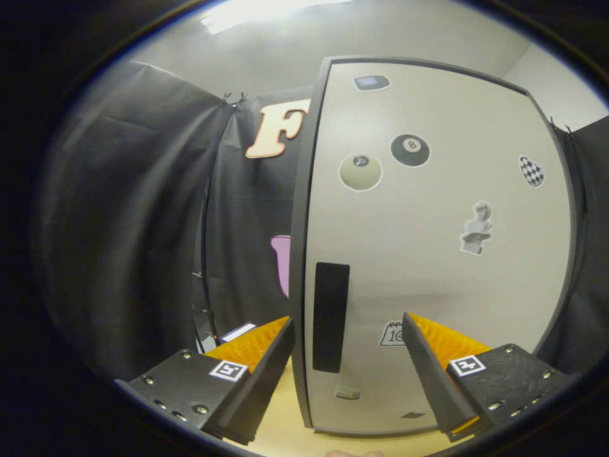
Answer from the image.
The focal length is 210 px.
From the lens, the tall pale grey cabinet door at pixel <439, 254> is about 153 mm away.
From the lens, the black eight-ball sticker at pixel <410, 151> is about 170 mm away.
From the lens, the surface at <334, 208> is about 191 mm away.
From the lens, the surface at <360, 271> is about 178 mm away.
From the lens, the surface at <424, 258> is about 158 mm away.
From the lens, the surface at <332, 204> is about 192 mm away.
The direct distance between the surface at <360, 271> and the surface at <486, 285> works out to 128 mm.
